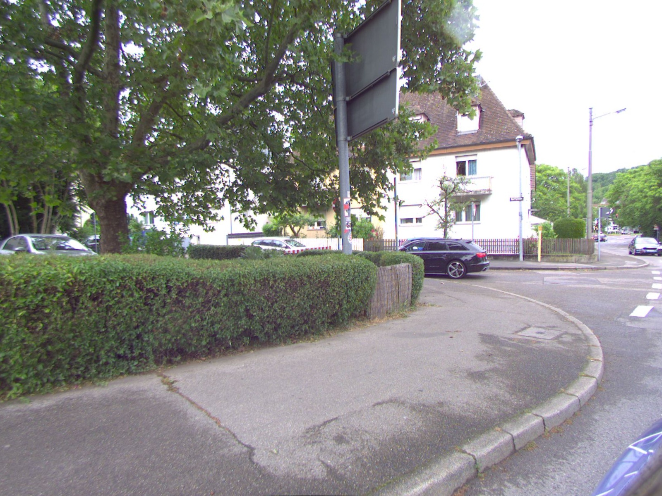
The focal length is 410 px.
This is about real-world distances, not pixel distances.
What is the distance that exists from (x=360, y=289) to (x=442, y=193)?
21404 mm

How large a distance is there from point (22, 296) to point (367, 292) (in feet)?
14.2

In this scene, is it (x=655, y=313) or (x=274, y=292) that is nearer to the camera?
(x=274, y=292)

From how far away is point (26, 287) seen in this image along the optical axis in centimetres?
315

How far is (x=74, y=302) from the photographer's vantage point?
3.45 m

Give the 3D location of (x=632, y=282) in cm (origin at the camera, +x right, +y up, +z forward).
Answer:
(978, -109, 1387)

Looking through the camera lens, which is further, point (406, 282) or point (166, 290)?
point (406, 282)

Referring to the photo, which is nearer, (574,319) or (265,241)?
(574,319)

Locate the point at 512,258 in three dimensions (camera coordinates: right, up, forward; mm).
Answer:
(9353, -537, 21674)

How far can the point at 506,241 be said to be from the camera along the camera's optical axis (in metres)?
22.1

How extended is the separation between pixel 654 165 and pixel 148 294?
72.1 m

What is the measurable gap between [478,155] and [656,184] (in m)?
46.6

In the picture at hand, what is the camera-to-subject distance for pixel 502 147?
25438mm

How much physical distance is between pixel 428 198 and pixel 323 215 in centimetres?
1771

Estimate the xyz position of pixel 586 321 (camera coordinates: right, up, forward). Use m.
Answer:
(4.69, -1.31, 7.81)

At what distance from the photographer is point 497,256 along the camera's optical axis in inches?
875

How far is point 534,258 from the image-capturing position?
21.3 m

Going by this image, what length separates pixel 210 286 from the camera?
4312 millimetres

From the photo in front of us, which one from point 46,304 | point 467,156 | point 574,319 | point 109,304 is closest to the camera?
point 46,304

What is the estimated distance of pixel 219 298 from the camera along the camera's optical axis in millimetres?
4309

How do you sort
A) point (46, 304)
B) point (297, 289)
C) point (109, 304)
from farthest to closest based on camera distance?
point (297, 289), point (109, 304), point (46, 304)

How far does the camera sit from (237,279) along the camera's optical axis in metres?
4.43

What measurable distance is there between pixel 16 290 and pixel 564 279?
15.6 meters
